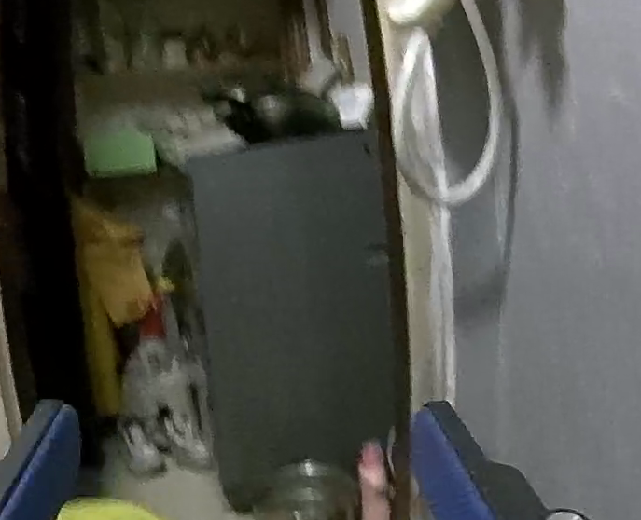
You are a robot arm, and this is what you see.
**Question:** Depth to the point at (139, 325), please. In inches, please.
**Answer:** 67.9 inches.

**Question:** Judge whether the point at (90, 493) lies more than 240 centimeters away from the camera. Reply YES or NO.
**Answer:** NO.

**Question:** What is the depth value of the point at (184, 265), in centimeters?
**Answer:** 178.4 centimeters from the camera.

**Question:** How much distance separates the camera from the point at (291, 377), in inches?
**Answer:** Depth: 48.4 inches.

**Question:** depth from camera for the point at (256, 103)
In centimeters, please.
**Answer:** I'd estimate 138.0 centimeters.

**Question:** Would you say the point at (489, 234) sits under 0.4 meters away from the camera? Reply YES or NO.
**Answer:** NO.

